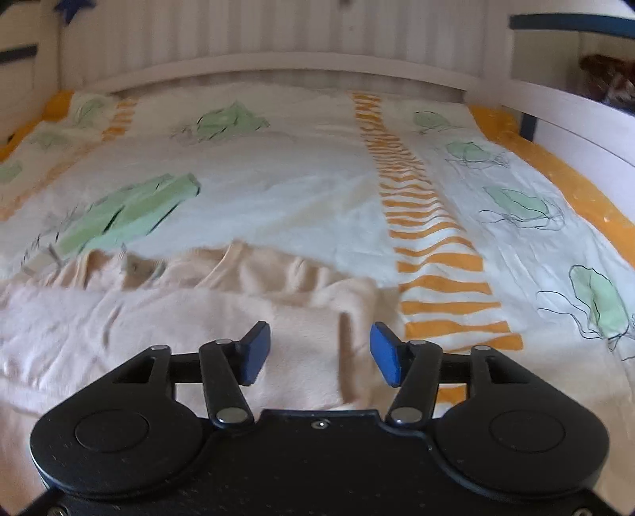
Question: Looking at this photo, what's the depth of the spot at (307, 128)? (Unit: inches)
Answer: around 27 inches

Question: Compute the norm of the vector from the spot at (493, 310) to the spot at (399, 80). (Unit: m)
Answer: around 0.99 metres

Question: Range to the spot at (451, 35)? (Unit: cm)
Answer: around 80 centimetres

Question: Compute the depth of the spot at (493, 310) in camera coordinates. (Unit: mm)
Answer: around 217 millimetres

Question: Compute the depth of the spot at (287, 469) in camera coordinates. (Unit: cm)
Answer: around 4 centimetres

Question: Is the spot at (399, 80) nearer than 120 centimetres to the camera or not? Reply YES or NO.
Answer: YES

